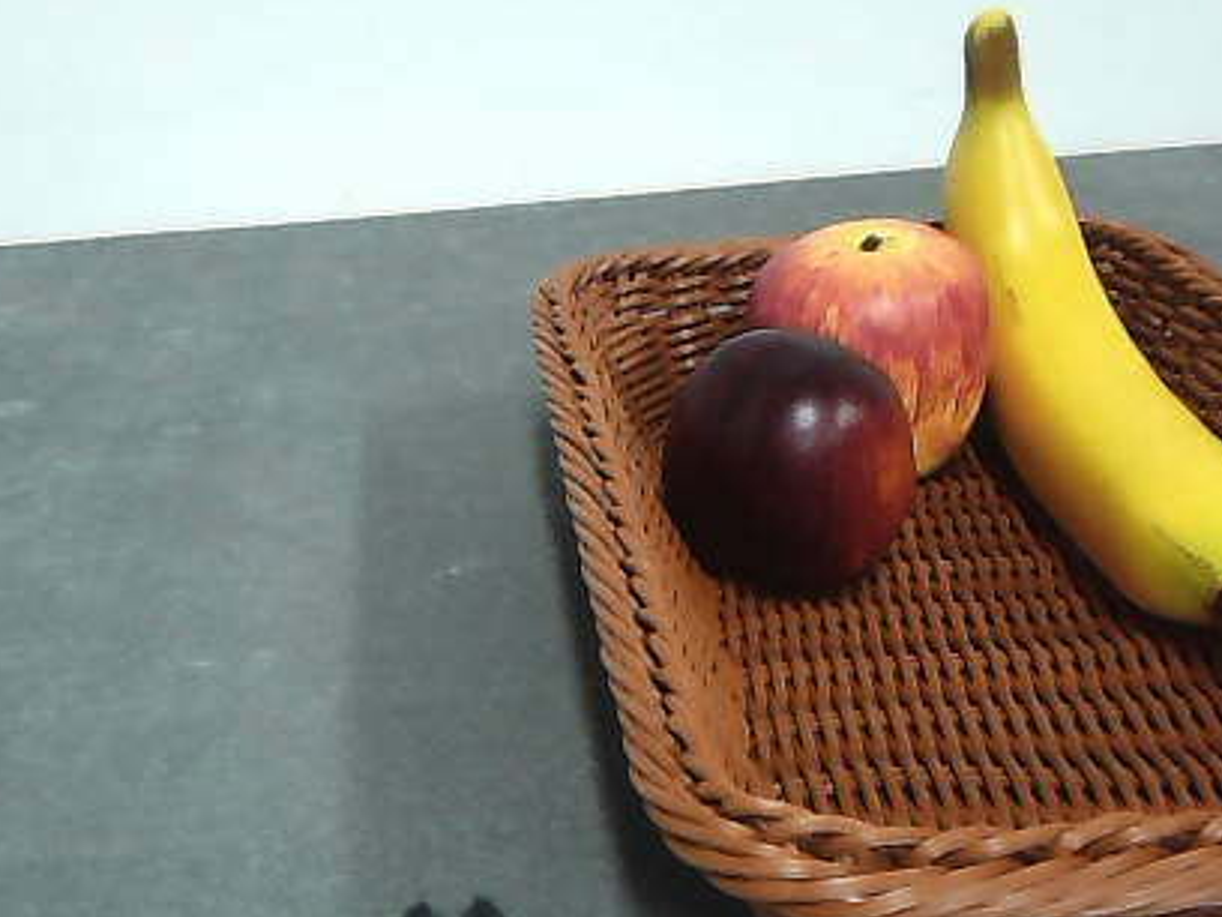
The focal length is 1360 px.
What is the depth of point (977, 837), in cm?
20.5
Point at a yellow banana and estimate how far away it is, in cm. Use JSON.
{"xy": [1166, 510], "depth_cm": 31.6}
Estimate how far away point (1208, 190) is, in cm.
64.0
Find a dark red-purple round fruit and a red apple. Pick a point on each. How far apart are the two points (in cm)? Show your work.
Dark red-purple round fruit: at (786, 442), depth ≈ 32.8 cm
Red apple: at (888, 286), depth ≈ 36.5 cm
Gap across the image ≈ 5.9 cm
Depth gap = 36.5 - 32.8 = 3.7 cm
Distance = √(gap across the image² + depth gap²) = √(5.9² + 3.7²) = 7.0 cm
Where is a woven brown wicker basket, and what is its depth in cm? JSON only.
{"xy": [974, 780], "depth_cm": 29.5}
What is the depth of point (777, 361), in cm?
33.6
